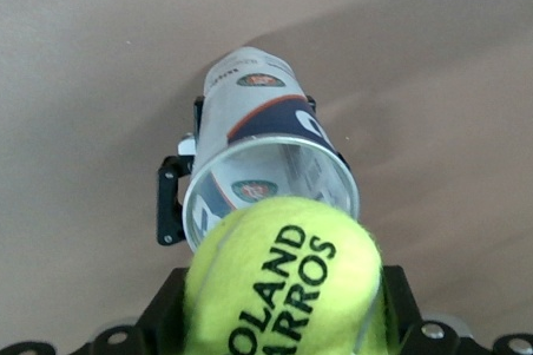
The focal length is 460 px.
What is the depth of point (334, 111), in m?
0.400
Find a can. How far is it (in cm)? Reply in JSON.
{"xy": [263, 143], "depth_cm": 18.9}
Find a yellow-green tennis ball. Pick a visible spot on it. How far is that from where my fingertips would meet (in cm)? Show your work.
Where the fingertips would meet: pixel (287, 284), depth ≈ 16.4 cm
Yellow-green tennis ball: pixel (287, 316), depth ≈ 11.6 cm
Forward = object depth − fingertip depth = 11.6 − 16.4 = -4.8 cm
Right of the fingertips ≈ 0.3 cm
Down from the fingertips ≈ -0.9 cm
Total distance = √(forward² + right² + down²) = √((-4.8)² + 0.3² + (-0.9)²) = 4.9 cm
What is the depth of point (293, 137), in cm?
19.0
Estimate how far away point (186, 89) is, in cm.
37.7
